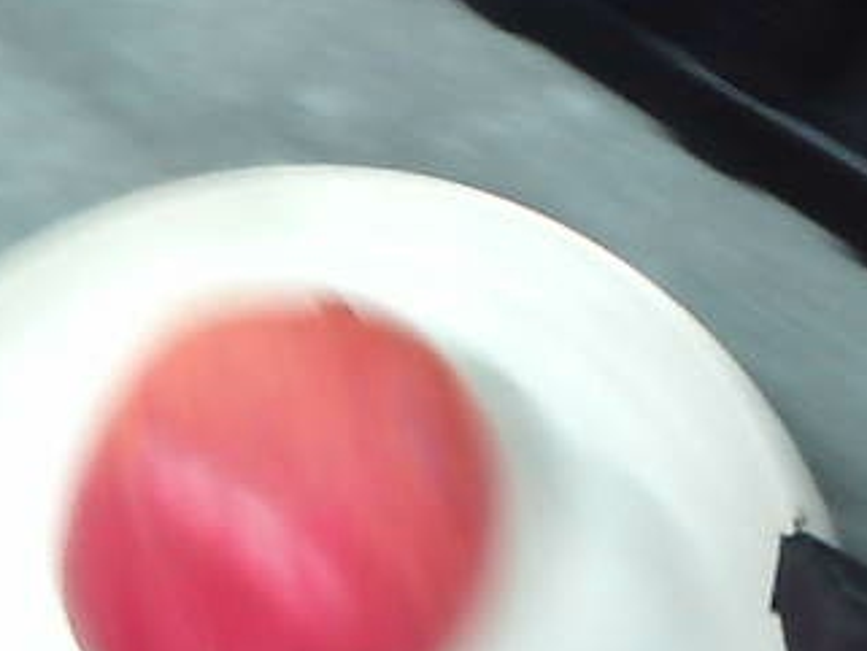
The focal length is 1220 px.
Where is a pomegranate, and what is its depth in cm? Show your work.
Position in the image: (276, 547)
Edge pixels: (93, 451), (477, 588)
Span in pixels = sqrt((477 - 93)**2 + (588 - 451)**2) = 408 px
Real span ~ 6.8 cm
Distance = focal length * real span / span in pixels = 1220 * 6.8 / 408 = 20.3 cm
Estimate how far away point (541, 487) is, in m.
0.251
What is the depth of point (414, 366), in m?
0.207
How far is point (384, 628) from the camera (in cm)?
18.7
